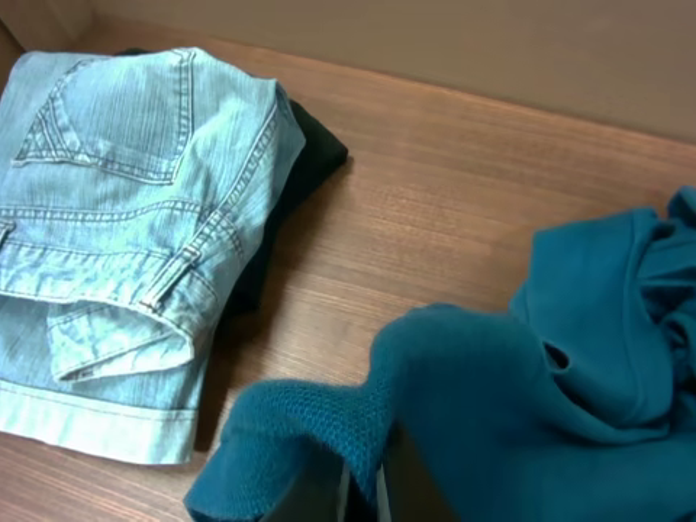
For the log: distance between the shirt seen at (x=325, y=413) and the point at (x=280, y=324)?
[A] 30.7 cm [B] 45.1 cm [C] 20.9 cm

A

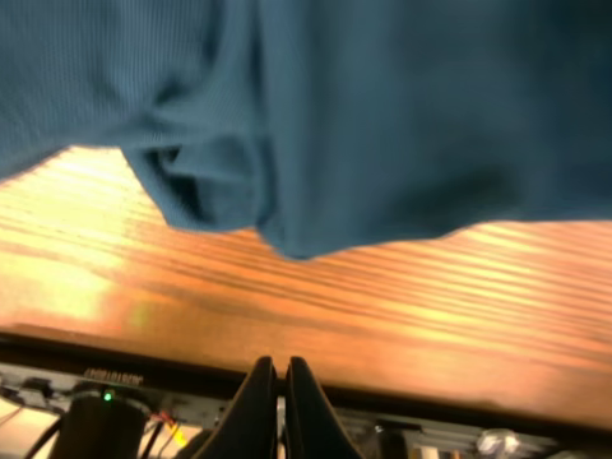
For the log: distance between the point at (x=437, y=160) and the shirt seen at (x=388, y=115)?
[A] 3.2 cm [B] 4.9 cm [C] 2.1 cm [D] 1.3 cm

A

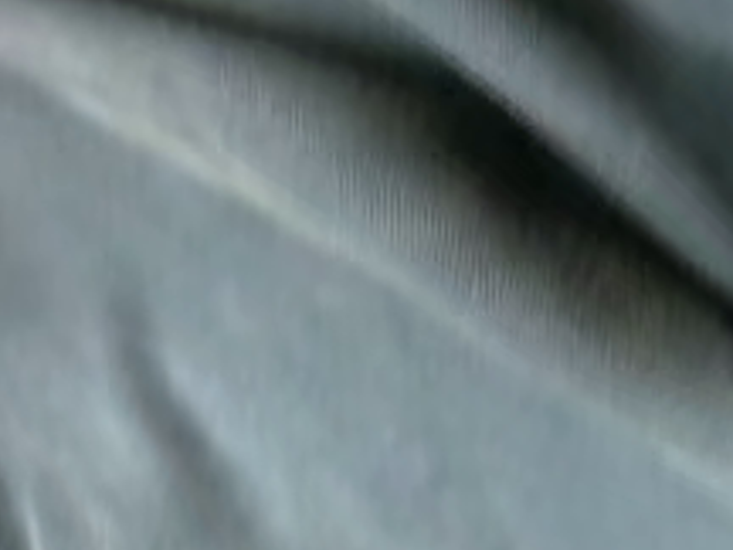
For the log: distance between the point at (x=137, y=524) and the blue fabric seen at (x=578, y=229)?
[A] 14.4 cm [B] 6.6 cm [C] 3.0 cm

A

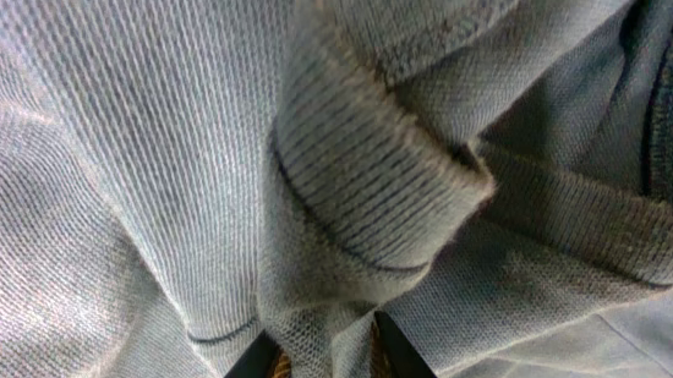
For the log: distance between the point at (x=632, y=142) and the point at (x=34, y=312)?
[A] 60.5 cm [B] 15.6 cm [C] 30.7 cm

B

